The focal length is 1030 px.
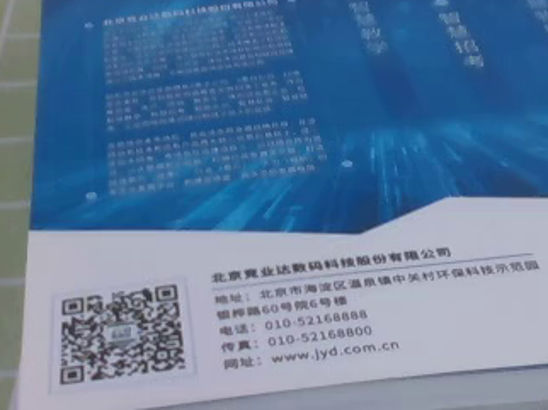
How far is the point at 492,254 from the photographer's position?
242mm

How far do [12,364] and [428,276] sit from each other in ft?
0.427

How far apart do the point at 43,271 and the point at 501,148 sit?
12.2cm

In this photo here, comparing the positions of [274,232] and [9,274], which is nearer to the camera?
[274,232]

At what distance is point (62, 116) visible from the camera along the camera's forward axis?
29.6cm

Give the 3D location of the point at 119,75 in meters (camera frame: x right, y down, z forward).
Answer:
(-0.047, -0.039, 0.312)

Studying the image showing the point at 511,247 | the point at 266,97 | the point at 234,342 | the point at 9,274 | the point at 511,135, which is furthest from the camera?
the point at 9,274

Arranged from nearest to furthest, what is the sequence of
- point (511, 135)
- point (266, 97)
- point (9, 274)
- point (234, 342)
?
point (234, 342) → point (511, 135) → point (266, 97) → point (9, 274)

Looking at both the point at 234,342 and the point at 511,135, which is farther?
the point at 511,135

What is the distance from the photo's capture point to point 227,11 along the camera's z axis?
1.118 feet

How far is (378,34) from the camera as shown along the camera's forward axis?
32.3 centimetres

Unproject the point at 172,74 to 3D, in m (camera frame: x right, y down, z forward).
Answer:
(-0.031, -0.039, 0.312)

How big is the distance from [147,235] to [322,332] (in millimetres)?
54

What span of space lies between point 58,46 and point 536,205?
159 mm

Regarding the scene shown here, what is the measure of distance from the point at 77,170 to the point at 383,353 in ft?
0.335

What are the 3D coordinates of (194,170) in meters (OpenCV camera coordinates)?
(-0.021, -0.009, 0.272)

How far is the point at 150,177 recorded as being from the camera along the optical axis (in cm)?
27.1

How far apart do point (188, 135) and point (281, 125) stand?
2.6 centimetres

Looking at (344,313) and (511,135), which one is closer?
(344,313)

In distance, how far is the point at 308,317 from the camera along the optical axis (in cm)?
22.8

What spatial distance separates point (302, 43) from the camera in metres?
0.321

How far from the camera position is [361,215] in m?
0.255

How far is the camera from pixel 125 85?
308mm
